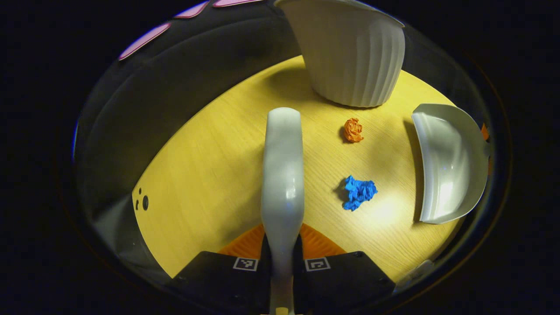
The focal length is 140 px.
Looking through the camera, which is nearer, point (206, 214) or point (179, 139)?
point (206, 214)

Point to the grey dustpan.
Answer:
[450,162]

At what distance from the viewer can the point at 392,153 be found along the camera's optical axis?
16.5 centimetres

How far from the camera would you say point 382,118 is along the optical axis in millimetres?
190

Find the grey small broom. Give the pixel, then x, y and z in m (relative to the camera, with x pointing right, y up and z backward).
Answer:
(282, 175), at (0.003, -0.012, -0.102)

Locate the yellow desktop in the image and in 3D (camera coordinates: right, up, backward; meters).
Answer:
(210, 166), at (-0.118, -0.012, -0.218)

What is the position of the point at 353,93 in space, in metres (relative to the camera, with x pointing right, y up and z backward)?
(0.120, 0.123, -0.180)

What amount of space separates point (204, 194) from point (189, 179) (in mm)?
53

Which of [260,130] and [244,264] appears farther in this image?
[260,130]

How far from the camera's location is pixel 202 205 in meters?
0.193

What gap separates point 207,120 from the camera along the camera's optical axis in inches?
10.52

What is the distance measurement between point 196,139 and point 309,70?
10.49 inches

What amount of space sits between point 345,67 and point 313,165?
0.550ft

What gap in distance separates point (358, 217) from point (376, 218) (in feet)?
0.091

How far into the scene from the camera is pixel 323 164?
0.186m

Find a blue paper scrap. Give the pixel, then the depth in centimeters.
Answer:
(358, 192), 14.3 centimeters

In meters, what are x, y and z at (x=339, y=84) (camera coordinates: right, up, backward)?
(0.095, 0.136, -0.174)

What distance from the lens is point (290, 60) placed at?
0.330m

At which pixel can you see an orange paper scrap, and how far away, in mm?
(352, 130), 178 mm

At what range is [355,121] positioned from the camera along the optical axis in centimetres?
18.0

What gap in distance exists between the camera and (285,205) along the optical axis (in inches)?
3.65

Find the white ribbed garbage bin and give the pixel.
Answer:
(350, 52)
